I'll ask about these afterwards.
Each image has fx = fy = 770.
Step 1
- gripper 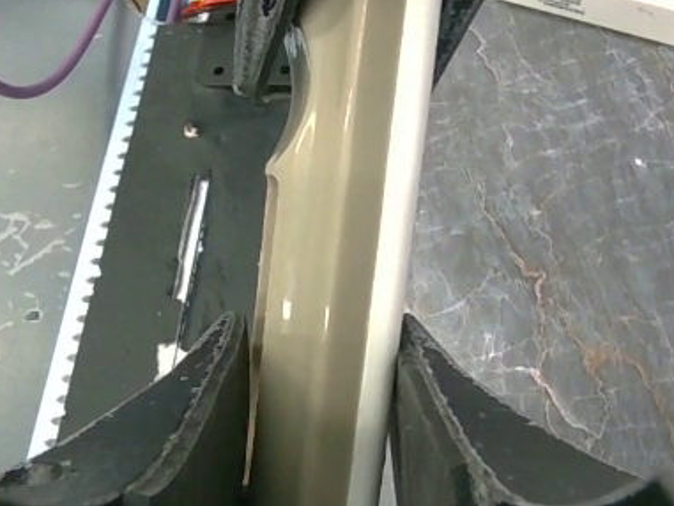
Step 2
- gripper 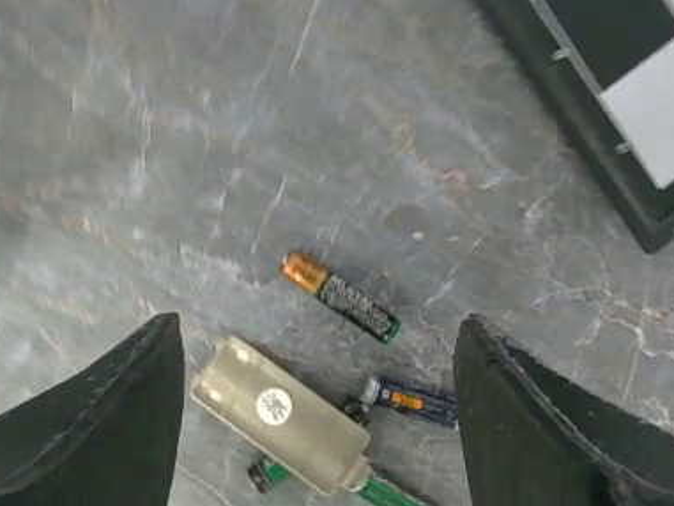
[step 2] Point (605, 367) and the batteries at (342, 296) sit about 9.6 cm from each other.
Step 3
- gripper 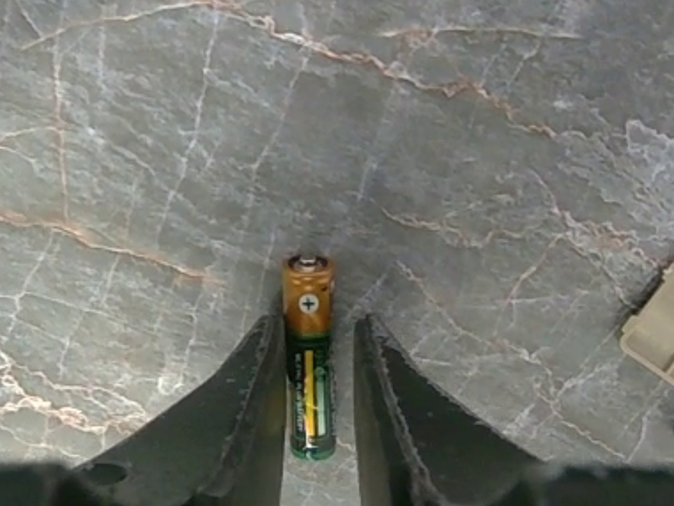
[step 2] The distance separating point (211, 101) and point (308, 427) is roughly 10.7 cm.
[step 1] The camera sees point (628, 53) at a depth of 41.4 cm.
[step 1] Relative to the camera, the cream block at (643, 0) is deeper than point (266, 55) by 26.5 cm.
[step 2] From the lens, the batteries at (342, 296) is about 24.9 cm away.
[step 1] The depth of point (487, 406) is 9.8 cm.
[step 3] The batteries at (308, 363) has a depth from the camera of 15.1 cm.
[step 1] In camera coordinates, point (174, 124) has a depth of 43.8 cm.
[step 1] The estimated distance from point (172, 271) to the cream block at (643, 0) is 28.2 cm.
